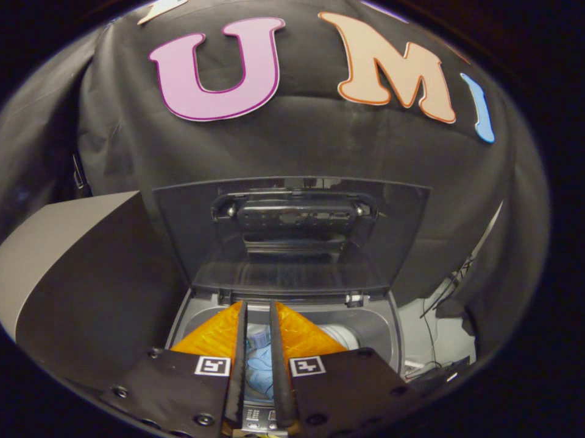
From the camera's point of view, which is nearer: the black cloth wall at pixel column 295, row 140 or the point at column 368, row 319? point at column 368, row 319
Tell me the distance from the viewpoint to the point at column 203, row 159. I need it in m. 0.383
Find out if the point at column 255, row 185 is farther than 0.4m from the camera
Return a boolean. False
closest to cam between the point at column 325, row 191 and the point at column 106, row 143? point at column 325, row 191
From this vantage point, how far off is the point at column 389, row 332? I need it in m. 0.246
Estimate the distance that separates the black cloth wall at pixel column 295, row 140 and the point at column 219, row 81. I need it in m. 0.208
